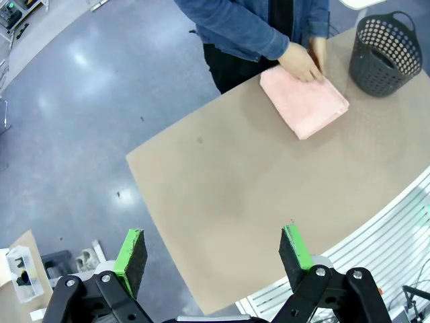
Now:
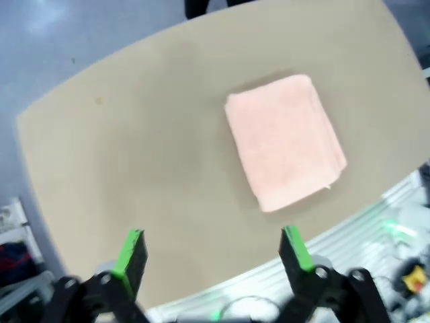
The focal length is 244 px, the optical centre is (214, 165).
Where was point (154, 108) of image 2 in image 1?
[243, 140]
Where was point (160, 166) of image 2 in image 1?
[253, 180]
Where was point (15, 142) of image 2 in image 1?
[93, 192]
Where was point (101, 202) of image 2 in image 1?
[210, 211]
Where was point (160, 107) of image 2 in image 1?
[246, 139]
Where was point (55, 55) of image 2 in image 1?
[124, 115]
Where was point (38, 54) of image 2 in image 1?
[107, 114]
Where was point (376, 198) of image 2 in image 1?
[411, 182]
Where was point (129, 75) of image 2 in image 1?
[220, 119]
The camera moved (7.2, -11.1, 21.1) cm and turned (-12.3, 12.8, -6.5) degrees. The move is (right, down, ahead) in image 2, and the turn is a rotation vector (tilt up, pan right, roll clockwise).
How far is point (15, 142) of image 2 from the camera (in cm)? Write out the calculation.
In image 1: (93, 192)
Lens distortion: too large to triangulate
Estimated depth ≈ 134.7 cm
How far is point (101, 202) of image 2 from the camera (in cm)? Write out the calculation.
In image 1: (210, 211)
Lens distortion: too large to triangulate
Estimated depth ≈ 50.3 cm
